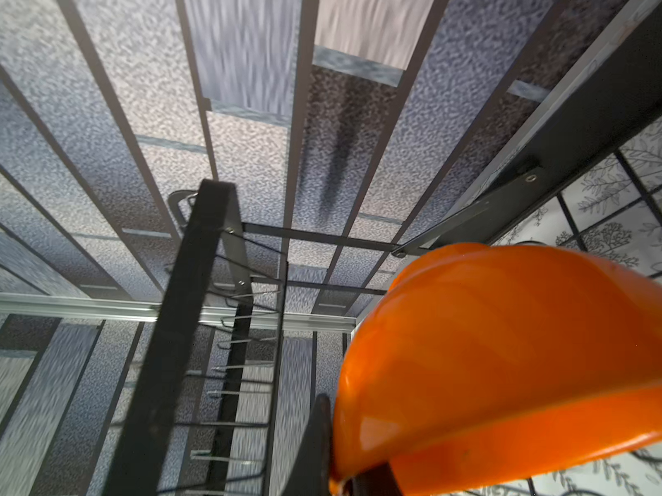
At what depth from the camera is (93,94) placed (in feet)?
0.892

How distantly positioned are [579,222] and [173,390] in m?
0.255

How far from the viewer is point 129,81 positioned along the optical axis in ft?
0.857

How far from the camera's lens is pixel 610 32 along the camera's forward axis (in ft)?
0.668

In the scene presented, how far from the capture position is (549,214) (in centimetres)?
20.4

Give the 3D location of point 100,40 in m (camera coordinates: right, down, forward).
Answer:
(-0.189, -0.160, 0.235)

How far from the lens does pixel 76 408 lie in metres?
0.607

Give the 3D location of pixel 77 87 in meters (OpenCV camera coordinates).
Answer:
(-0.237, -0.141, 0.267)

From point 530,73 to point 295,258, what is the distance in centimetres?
40.2

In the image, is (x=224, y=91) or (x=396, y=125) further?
(x=396, y=125)

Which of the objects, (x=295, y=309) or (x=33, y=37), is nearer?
(x=33, y=37)

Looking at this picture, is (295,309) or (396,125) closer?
(396,125)

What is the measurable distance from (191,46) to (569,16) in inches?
11.76

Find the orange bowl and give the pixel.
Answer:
[517,352]

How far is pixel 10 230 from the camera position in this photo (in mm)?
456

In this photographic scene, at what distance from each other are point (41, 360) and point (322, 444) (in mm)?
878

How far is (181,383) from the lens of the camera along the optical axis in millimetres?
123

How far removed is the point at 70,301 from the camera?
26.71 inches
